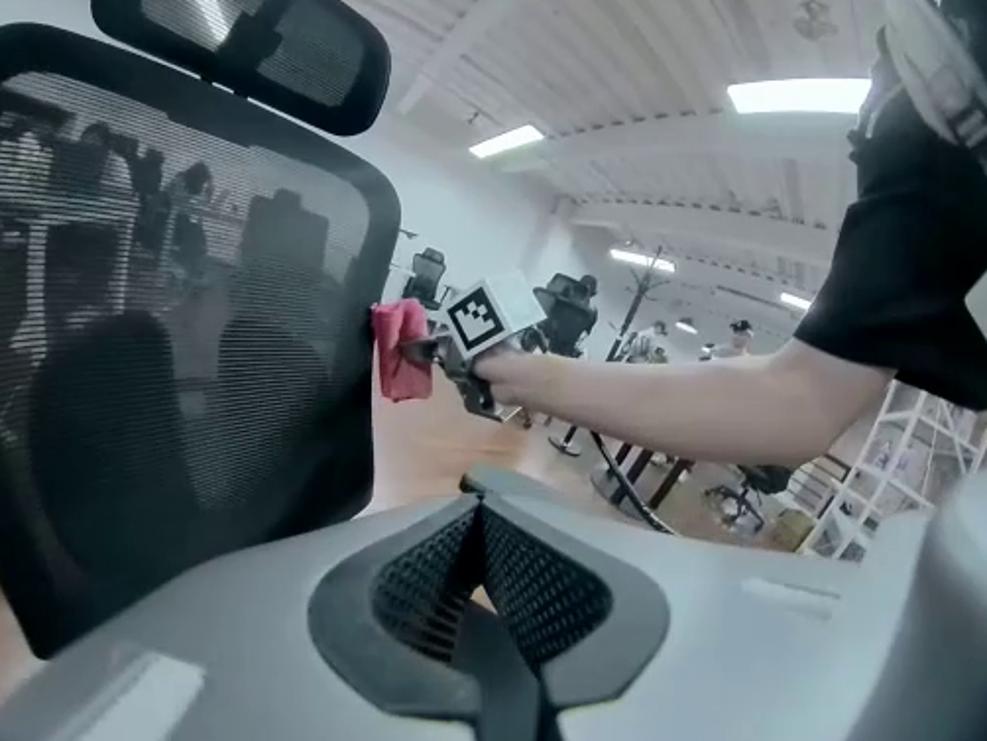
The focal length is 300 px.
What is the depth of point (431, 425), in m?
1.891
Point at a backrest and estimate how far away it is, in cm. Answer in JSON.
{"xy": [201, 282], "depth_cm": 19.1}
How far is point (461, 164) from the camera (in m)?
3.442
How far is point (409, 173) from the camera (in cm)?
328.2
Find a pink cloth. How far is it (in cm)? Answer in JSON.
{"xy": [398, 323], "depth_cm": 39.4}
